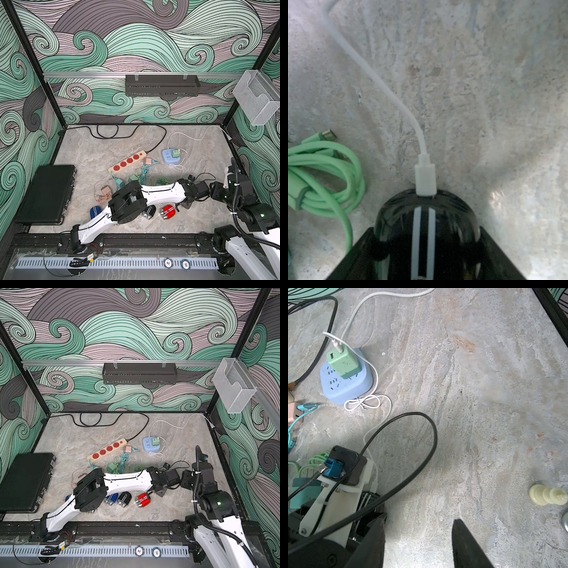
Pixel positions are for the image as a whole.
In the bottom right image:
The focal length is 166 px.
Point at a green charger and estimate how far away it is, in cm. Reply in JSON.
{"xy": [343, 362], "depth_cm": 29.9}
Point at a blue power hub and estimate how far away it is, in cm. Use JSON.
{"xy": [351, 390], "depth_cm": 32.9}
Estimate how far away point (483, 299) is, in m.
0.354
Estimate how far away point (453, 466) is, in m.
0.274
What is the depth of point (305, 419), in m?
0.365
